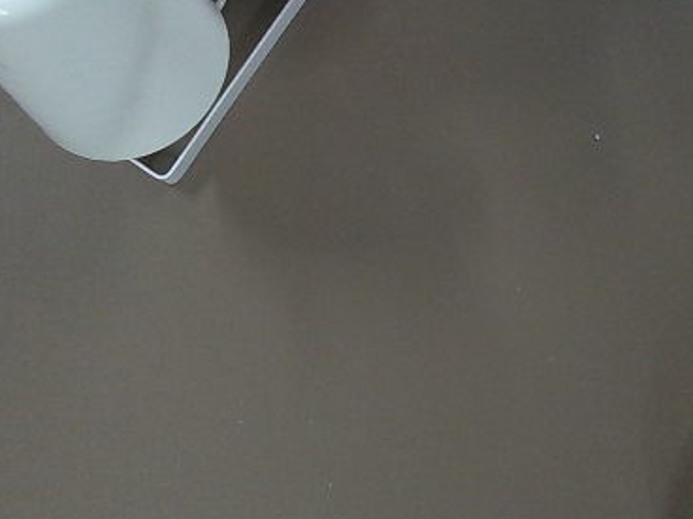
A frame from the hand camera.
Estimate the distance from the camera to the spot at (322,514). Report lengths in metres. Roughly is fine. 0.38 m.
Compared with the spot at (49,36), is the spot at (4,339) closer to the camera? No.
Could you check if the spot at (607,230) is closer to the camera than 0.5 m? Yes.
